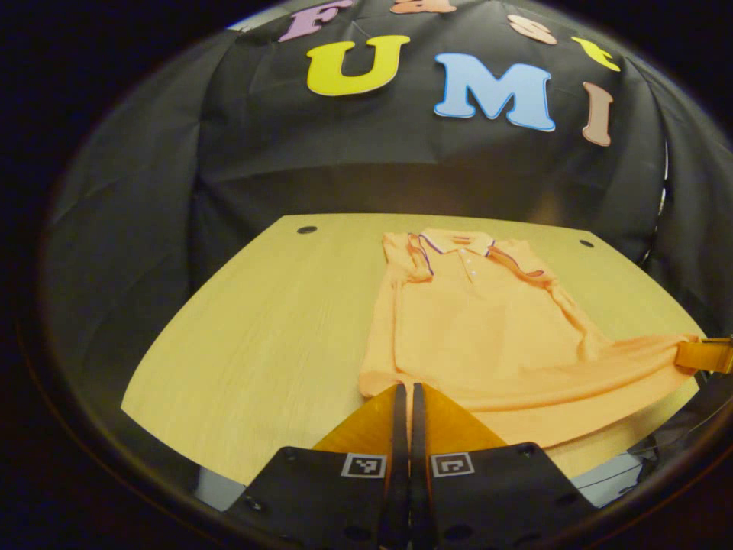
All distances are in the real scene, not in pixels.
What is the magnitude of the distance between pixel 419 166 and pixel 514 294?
532mm

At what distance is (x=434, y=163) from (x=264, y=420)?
788 mm

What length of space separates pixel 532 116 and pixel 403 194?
536 mm

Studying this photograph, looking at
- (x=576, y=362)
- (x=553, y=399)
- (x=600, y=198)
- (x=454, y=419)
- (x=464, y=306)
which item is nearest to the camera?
(x=454, y=419)

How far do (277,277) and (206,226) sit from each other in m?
0.763

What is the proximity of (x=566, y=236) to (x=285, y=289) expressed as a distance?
32.34 inches

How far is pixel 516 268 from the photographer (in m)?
0.401

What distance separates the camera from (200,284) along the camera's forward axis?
107.7 cm

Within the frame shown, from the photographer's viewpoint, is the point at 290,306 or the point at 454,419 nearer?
the point at 454,419

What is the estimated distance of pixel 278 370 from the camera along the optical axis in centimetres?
26.8

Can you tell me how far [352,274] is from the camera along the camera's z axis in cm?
45.6

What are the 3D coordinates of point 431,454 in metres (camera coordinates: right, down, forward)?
(0.020, 0.074, 0.063)

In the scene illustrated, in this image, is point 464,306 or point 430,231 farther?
point 430,231

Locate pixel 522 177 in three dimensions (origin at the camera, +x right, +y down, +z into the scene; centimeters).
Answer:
(48.2, -36.6, 60.6)

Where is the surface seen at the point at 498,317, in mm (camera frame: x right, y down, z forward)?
(193, 71, 315)

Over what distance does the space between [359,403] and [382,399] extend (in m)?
0.141

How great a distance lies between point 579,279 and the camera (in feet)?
1.229

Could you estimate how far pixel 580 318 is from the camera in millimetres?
269

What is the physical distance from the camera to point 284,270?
0.487 meters

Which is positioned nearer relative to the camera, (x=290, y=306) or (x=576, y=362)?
(x=576, y=362)

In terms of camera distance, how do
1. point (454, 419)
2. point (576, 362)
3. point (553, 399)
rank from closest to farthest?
point (454, 419) → point (553, 399) → point (576, 362)

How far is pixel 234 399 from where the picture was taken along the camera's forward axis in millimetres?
226

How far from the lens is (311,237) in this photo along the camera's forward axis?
63.7 cm
